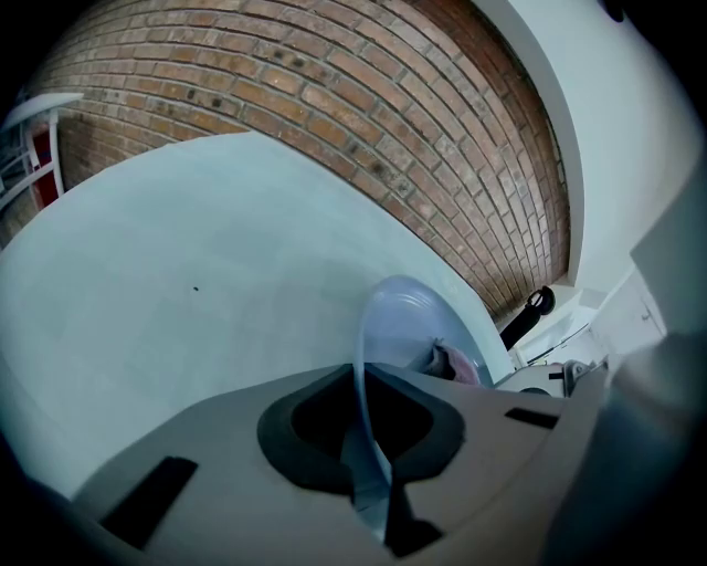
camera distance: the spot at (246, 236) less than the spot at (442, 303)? yes
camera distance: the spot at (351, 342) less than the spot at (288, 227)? yes
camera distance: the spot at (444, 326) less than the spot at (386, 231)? yes
